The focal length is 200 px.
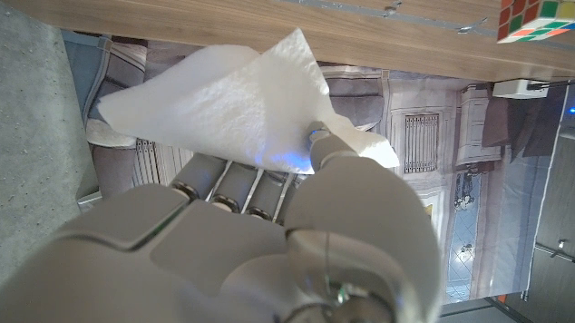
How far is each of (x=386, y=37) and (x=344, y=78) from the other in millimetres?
211

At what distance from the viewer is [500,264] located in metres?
0.81

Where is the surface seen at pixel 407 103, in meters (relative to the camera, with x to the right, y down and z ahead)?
(0.420, -0.185, 0.707)

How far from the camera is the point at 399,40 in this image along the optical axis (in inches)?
17.87

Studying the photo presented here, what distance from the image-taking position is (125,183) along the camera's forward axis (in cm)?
55.6

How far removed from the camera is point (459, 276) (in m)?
0.80

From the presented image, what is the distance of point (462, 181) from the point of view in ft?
2.45

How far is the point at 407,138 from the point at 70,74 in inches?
39.19

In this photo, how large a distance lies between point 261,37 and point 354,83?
0.33m

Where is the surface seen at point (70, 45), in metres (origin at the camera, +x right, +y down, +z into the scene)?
(-0.503, -0.247, 0.480)

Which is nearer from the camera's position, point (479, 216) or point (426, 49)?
point (426, 49)

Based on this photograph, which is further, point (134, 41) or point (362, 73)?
point (362, 73)

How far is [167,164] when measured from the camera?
57.3 cm

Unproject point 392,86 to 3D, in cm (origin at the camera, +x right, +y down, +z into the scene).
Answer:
(35.5, -23.3, 68.8)

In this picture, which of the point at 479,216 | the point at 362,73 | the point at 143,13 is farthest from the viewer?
the point at 479,216

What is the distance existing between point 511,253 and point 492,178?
33.1 cm

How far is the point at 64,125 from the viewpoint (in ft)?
1.70

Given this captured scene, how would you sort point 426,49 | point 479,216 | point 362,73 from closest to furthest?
point 426,49, point 362,73, point 479,216

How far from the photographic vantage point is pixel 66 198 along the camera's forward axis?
529 mm

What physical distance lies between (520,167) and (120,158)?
1.37 meters

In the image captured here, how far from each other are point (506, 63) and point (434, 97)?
0.18 metres

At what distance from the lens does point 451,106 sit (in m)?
0.72
